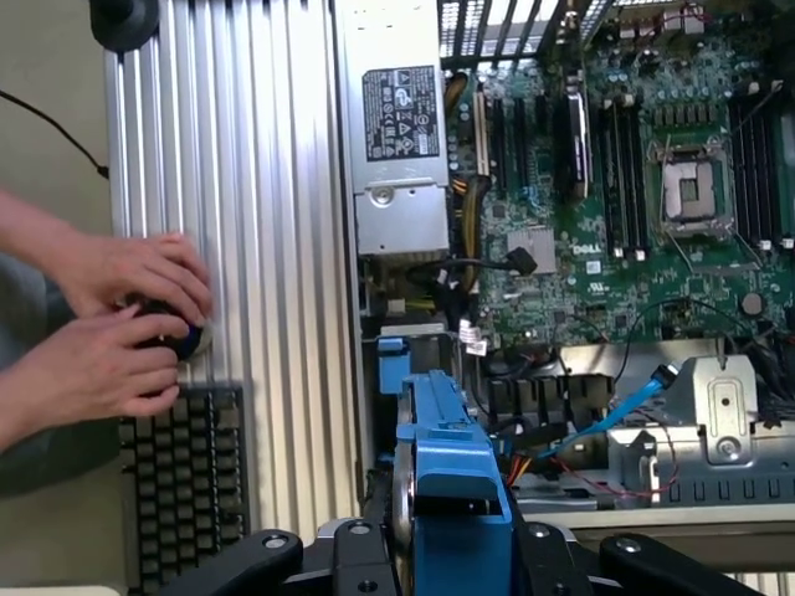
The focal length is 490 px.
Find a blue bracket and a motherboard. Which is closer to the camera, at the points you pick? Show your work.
Blue bracket: at (393, 348), depth ≈ 34.2 cm
Motherboard: at (680, 214), depth ≈ 47.0 cm
Comparison: 34.2 < 47.0
Closer: blue bracket
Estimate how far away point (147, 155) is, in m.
0.528
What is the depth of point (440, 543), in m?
0.099
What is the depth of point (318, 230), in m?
0.515
